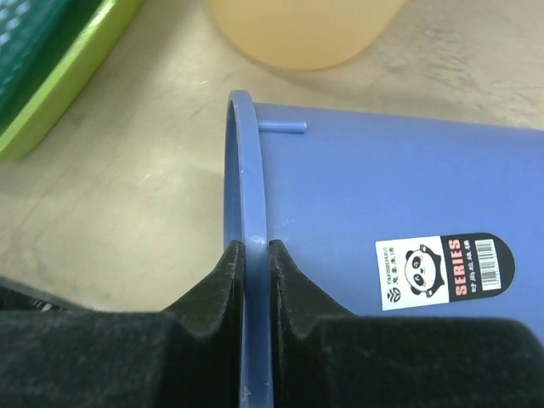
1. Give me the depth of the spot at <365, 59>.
40.5 centimetres.
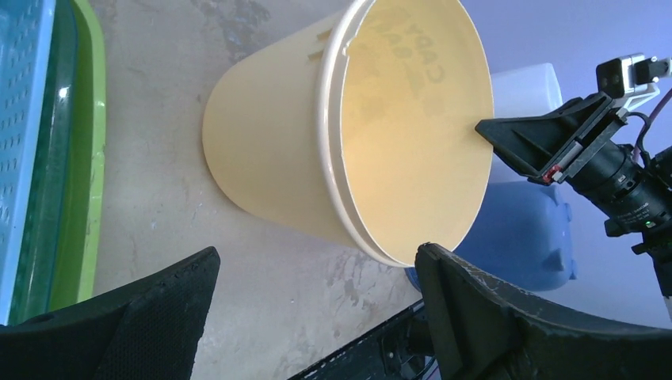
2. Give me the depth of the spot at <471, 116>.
37.0 centimetres.
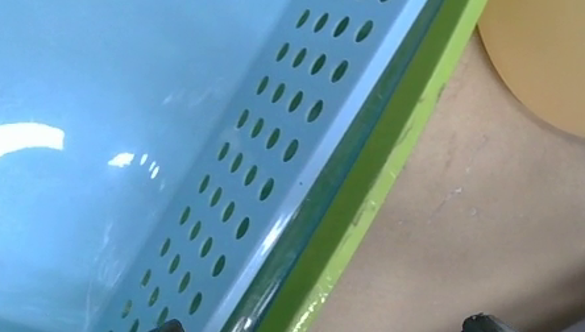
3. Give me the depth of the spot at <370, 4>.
18.8 centimetres.
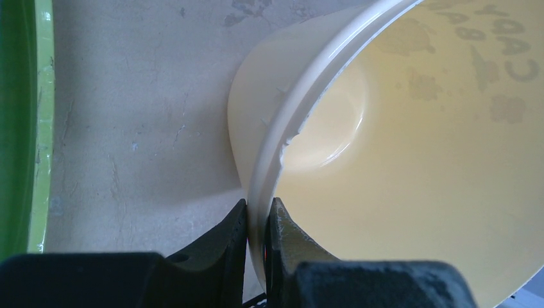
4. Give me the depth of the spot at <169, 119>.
29.9 centimetres.
